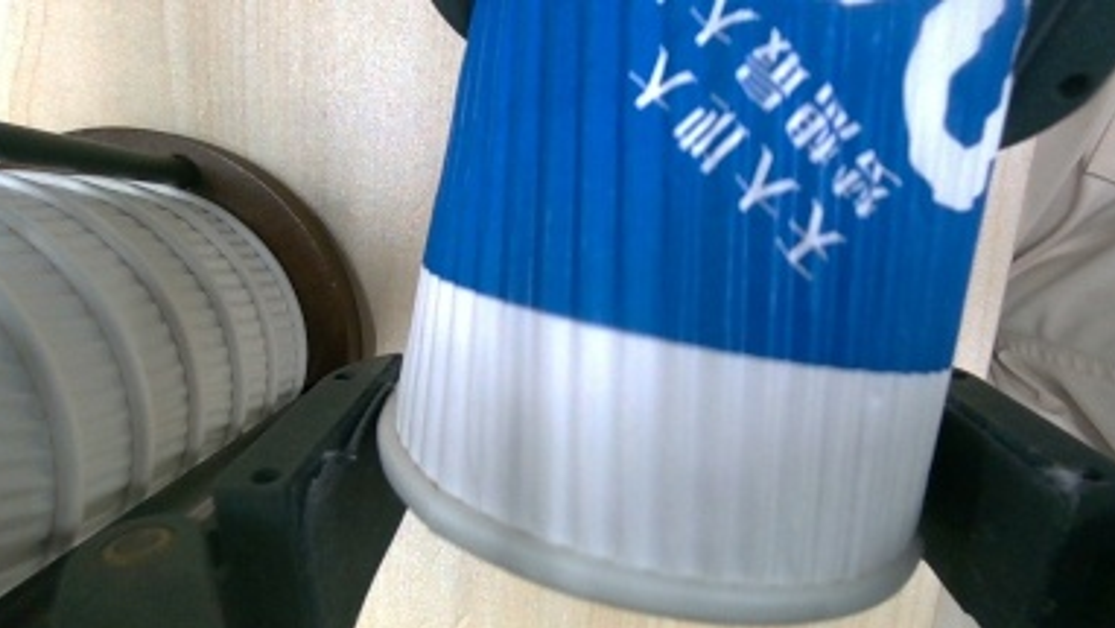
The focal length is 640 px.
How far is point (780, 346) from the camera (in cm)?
5.0
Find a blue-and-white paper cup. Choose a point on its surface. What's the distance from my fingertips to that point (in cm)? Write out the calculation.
Where the fingertips would meet: at (635, 393), depth ≈ 11.4 cm
Blue-and-white paper cup: at (661, 424), depth ≈ 4.9 cm
Forward = object depth − fingertip depth = 4.9 − 11.4 = -6.5 cm
Right of the fingertips ≈ -0.3 cm
Down from the fingertips ≈ -0.2 cm
Distance = √(forward² + right² + down²) = √((-6.5)² + (-0.3)² + (-0.2)²) = 6.5 cm
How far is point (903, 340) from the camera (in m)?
0.05
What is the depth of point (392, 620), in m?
0.19
